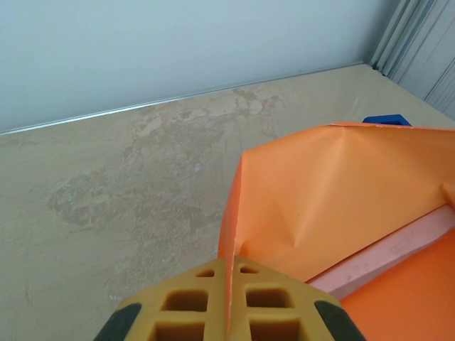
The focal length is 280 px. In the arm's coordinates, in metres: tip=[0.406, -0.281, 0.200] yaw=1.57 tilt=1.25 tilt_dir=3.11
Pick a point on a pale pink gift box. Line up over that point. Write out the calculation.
Pale pink gift box: pixel (387, 252)
Going straight down, the gripper lands: below the picture
Offset right in the picture: about 0.079 m
Offset up in the picture: about 0.022 m
Picture right, in the arm's axes = (cos(yaw), sin(yaw)) = (cos(1.57), sin(1.57)) = (0.001, 1.000)
Picture up, in the arm's axes = (-sin(yaw), cos(yaw)) = (-1.000, 0.001)
Move = offset right * picture right + offset up * picture up = 0.079 * (0.001, 1.000) + 0.022 * (-1.000, 0.001) = (-0.022, 0.079) m
New position = tip + move = (0.406, -0.281) + (-0.022, 0.079) = (0.384, -0.202) m
Length of the move = sqrt((-0.022)^2 + 0.079^2) = 0.082 m
Lined up already (within 0.02 m)? 0.082 >= 0.02, so no
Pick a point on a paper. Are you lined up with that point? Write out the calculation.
Paper: pixel (320, 192)
Going straight down, the gripper lands: below the picture
Offset right in the picture: about 0.037 m
Offset up in the picture: about 0.030 m
Picture right, in the arm's axes = (cos(yaw), sin(yaw)) = (cos(1.57), sin(1.57)) = (0.001, 1.000)
Picture up, in the arm's axes = (-sin(yaw), cos(yaw)) = (-1.000, 0.001)
Move = offset right * picture right + offset up * picture up = 0.037 * (0.001, 1.000) + 0.030 * (-1.000, 0.001) = (-0.030, 0.037) m
New position = tip + move = (0.406, -0.281) + (-0.030, 0.037) = (0.376, -0.244) m
Length of the move = sqrt((-0.030)^2 + 0.037^2) = 0.048 m
Lined up (within 0.02 m)? 0.048 >= 0.02, so no
